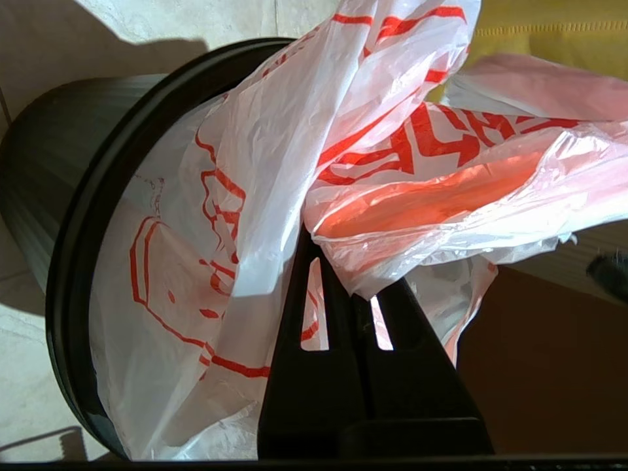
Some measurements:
- Say which is more distant from the camera: the surface at (52,81) or the surface at (445,29).
A) the surface at (445,29) B) the surface at (52,81)
- B
- The surface at (4,196): more than 20 centimetres from the lens or not?
A) No B) Yes
- B
- Using depth, how far is the surface at (122,212) from the surface at (91,413)?
A) 17 centimetres B) 8 centimetres
- B
- is the camera less than 33 centimetres away from the surface at (91,413)
A) Yes B) No
- A
- Check which of the surface at (122,212) and the surface at (182,269) is farther from the camera.
A) the surface at (182,269) B) the surface at (122,212)
- B
- How far from the camera would you say the surface at (395,162) is?
A) 2 centimetres B) 5 centimetres C) 11 centimetres
- C
